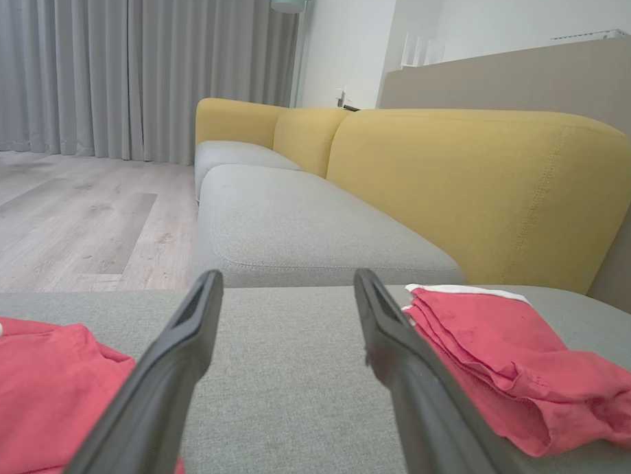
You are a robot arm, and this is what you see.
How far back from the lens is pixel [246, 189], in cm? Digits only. 99.8
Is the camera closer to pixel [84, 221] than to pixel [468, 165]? no
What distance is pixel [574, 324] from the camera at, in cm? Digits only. 46.3
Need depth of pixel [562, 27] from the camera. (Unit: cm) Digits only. 123.9
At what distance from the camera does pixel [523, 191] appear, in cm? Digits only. 72.3
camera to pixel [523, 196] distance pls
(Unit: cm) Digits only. 72.3
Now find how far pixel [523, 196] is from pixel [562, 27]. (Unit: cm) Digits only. 94.2
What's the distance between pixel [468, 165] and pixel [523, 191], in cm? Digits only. 16.2
